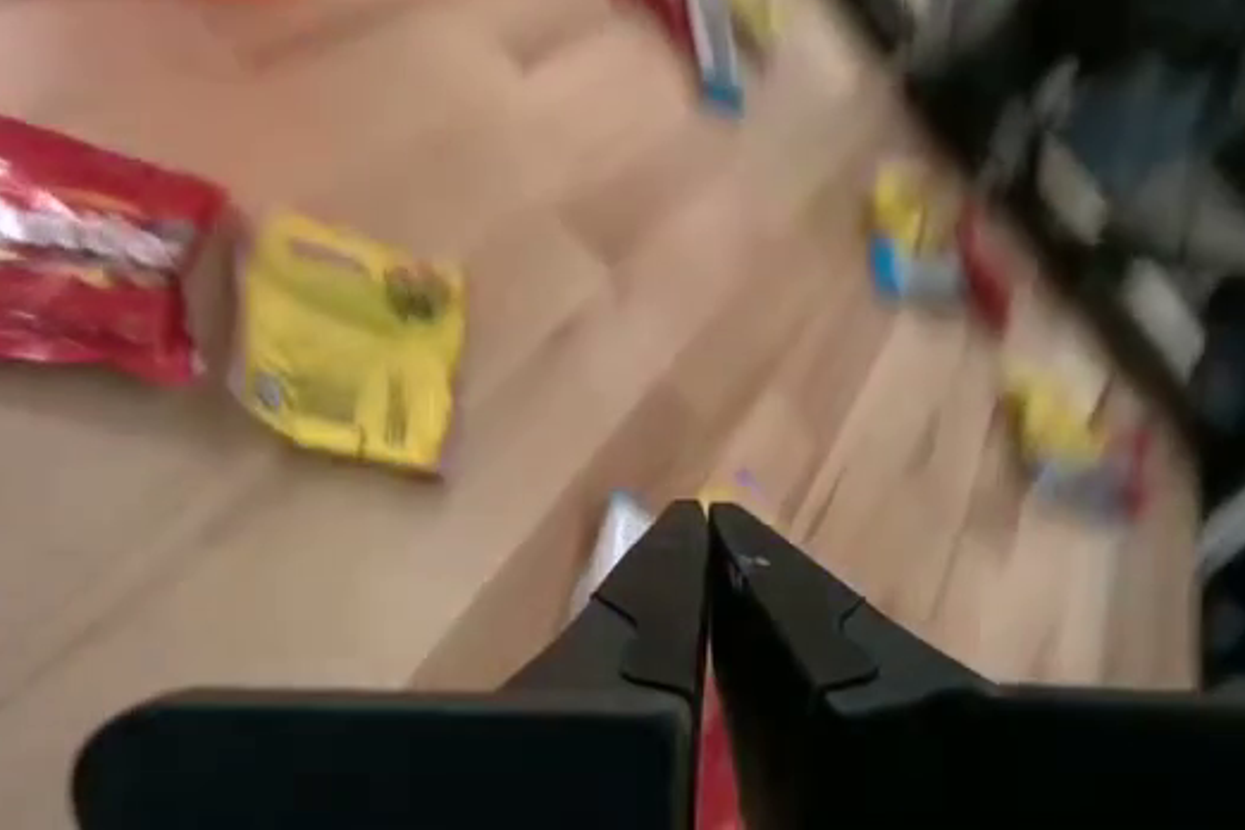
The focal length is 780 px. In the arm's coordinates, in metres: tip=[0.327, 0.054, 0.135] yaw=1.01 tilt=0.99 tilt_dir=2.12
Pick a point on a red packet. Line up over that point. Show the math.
Red packet: pixel (41, 234)
Spot straight below the gripper: (390, 684)
Offset right in the picture ≈ -0.113 m
Offset up in the picture ≈ 0.099 m
Picture right, in the arm's axes = (cos(yaw), sin(yaw)) = (cos(1.01), sin(1.01)) = (0.532, 0.847)
Picture up, in the arm's axes = (-sin(yaw), cos(yaw)) = (-0.847, 0.532)
Move = offset right × picture right + offset up × picture up = -0.113 × (0.532, 0.847) + 0.099 × (-0.847, 0.532) = (-0.144, -0.043) m
New position = tip + move = (0.327, 0.054) + (-0.144, -0.043) = (0.183, 0.011) m
Distance to move = √((-0.144)² + (-0.043)²) = 0.150 m
Lined up before moving (within 0.02 m)? 0.150 ≥ 0.02, so no
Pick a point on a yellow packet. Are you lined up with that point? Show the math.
Yellow packet: pixel (351, 342)
Spot straight below the gripper: (390, 684)
Offset right in the picture ≈ -0.031 m
Offset up in the picture ≈ 0.099 m
Picture right, in the arm's axes = (cos(yaw), sin(yaw)) = (cos(1.01), sin(1.01)) = (0.532, 0.847)
Picture up, in the arm's axes = (-sin(yaw), cos(yaw)) = (-0.847, 0.532)
Move = offset right × picture right + offset up × picture up = -0.031 × (0.532, 0.847) + 0.099 × (-0.847, 0.532) = (-0.100, 0.026) m
New position = tip + move = (0.327, 0.054) + (-0.100, 0.026) = (0.227, 0.080) m
Distance to move = √((-0.100)² + 0.026²) = 0.103 m
Lined up (within 0.02 m)? 0.103 ≥ 0.02, so no
